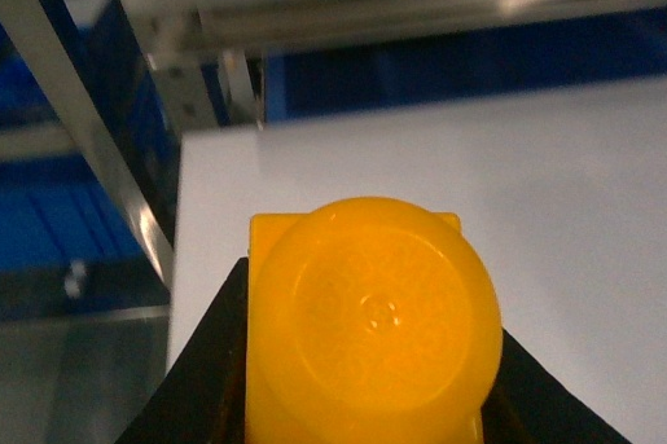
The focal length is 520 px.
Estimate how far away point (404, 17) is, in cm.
27.9
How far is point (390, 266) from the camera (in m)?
0.064
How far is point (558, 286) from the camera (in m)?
0.262
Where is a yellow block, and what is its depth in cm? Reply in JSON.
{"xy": [373, 328], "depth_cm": 6.2}
